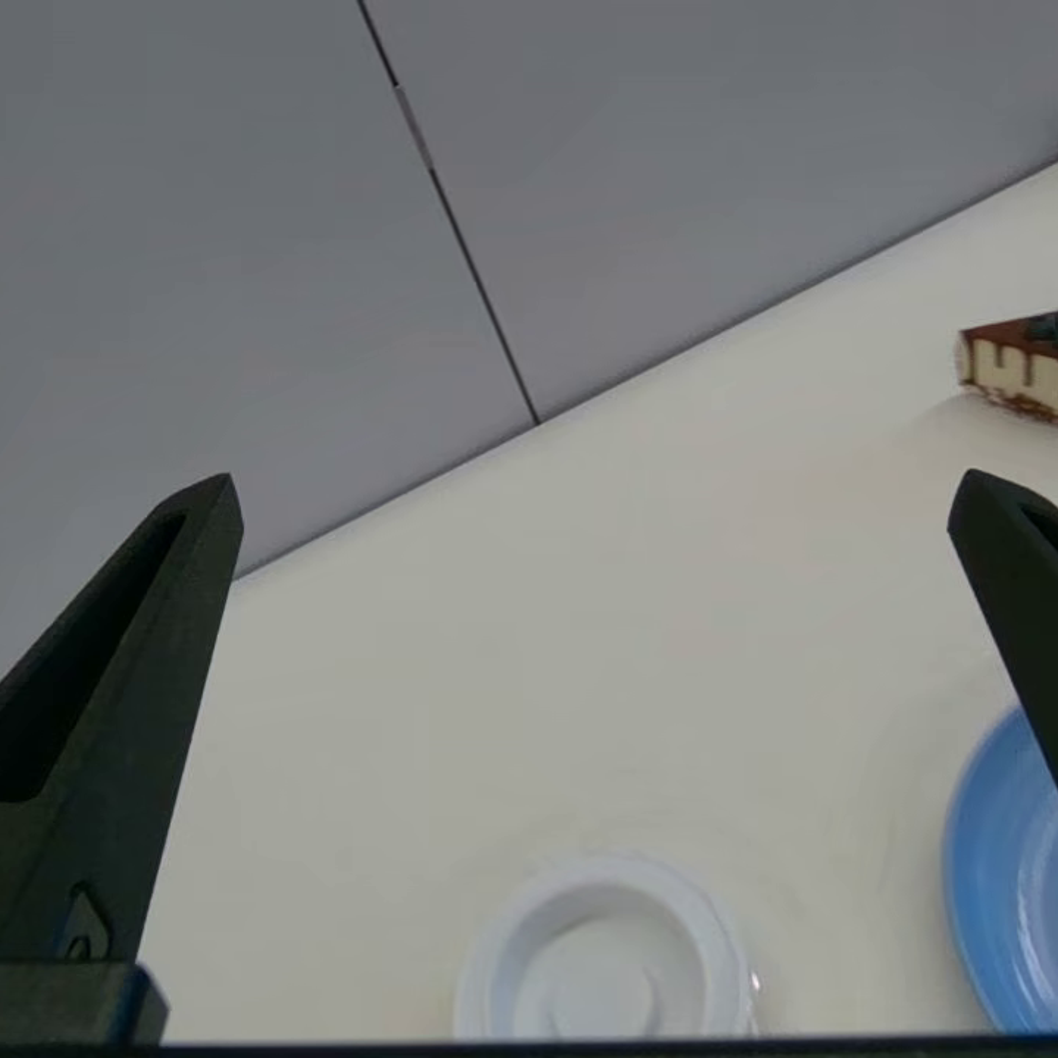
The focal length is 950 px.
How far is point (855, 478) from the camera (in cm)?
49.4
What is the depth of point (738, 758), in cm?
40.3
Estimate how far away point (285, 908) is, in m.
0.425
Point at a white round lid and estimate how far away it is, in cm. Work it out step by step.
Pixel: (604, 960)
Endpoints: (473, 947), (739, 947)
Size in the image = 739 − 473 = 266 px
True size ≈ 9.6 cm
Depth = focal length × true size ÷ size in the image = 950 × 9.6 ÷ 266 = 34.3 cm
